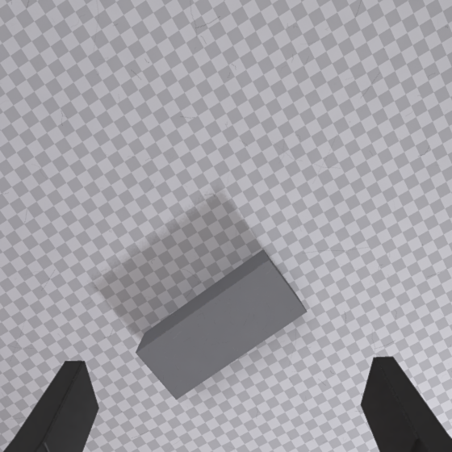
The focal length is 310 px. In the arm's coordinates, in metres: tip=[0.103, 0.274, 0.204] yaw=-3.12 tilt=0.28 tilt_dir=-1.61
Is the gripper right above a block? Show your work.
Block: pixel (219, 325)
Spot straight below the gripper: (224, 256)
Offset right in the image ≈ -0.004 m
Offset up in the image ≈ -0.041 m
Image right, in the arm's axes = (cos(yaw), sin(yaw)) = (cos(-3.12), sin(-3.12)) = (-1.000, -0.022)
Image up, in the arm's axes = (-sin(yaw), cos(yaw)) = (0.022, -1.000)
Move = offset right × image right + offset up × image up = -0.004 × (-1.000, -0.022) + (-0.041) × (0.022, -1.000) = (0.003, 0.041) m
Target = tip + move = (0.103, 0.274) + (0.003, 0.041) = (0.106, 0.315) m
Length of the move = √(0.003² + 0.041²) = 0.041 m
Lined up (within 0.02 m)? 0.041 ≥ 0.02, so no
